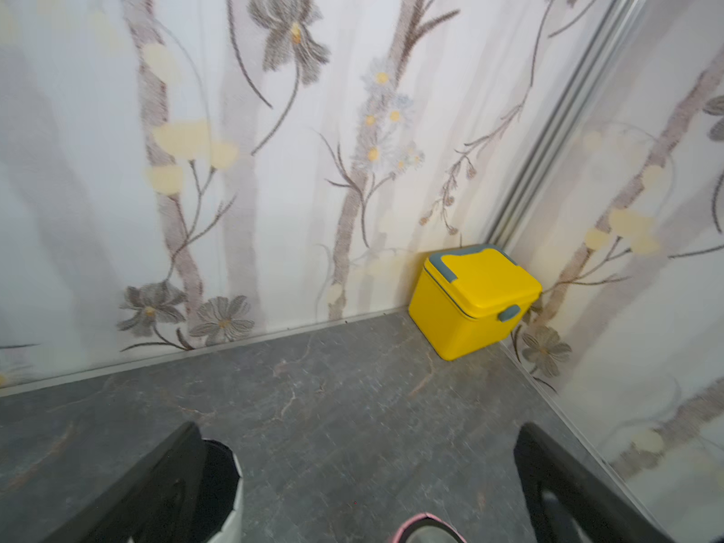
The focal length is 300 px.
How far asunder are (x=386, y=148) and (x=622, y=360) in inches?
21.65

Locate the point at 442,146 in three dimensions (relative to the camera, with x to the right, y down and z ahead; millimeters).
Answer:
(139, -201, 519)

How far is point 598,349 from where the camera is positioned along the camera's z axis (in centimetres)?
58.0

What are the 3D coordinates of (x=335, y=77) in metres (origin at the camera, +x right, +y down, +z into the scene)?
(-0.034, -0.232, 0.385)

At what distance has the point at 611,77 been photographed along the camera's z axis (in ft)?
1.680

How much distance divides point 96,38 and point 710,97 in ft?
2.454

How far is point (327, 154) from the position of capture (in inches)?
17.31

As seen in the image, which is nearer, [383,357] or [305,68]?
[305,68]

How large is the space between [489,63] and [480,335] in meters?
0.443

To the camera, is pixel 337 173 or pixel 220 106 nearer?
pixel 220 106

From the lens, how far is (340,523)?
1.243 feet

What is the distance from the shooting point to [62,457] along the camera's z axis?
1.189 ft

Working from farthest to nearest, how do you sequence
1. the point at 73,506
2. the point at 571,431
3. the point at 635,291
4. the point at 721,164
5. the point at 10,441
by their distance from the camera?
the point at 571,431 → the point at 635,291 → the point at 721,164 → the point at 10,441 → the point at 73,506

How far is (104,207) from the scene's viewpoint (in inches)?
14.11

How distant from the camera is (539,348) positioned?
684 millimetres

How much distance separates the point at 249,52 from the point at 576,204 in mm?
603

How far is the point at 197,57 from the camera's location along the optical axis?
31.7 centimetres

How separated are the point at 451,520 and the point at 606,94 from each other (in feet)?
2.240

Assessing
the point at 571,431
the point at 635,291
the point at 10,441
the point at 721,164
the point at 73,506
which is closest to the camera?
the point at 73,506

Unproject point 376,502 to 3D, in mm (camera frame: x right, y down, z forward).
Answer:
(20, 287, 405)

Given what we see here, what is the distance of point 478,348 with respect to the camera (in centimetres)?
64.6

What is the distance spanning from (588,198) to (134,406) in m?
0.808

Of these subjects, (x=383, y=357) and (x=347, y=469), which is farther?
(x=383, y=357)
